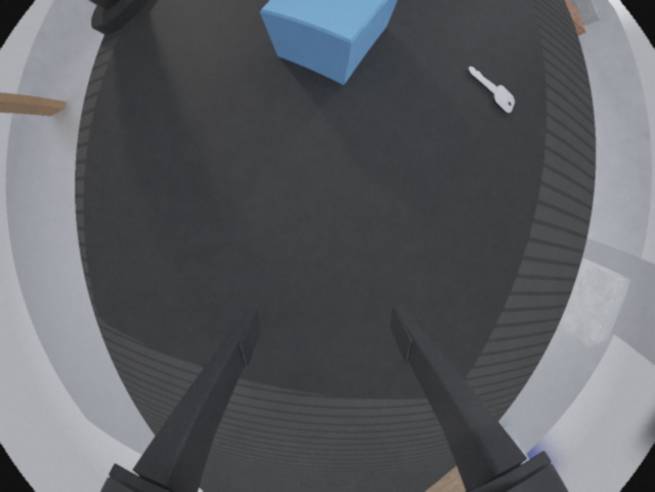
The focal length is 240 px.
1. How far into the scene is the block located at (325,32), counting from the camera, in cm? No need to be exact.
In this image, the depth of the block located at (325,32) is roughly 8 centimetres.
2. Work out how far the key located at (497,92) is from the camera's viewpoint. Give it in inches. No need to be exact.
In this image, the depth of the key located at (497,92) is roughly 5 inches.
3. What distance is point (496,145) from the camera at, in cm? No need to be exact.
Point (496,145) lies at roughly 13 centimetres from the camera.
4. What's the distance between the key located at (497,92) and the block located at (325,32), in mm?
Straight-line distance, the key located at (497,92) to the block located at (325,32): 138 millimetres.
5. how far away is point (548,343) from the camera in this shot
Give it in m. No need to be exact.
From the lens, point (548,343) is about 0.19 metres away.
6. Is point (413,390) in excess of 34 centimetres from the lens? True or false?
false
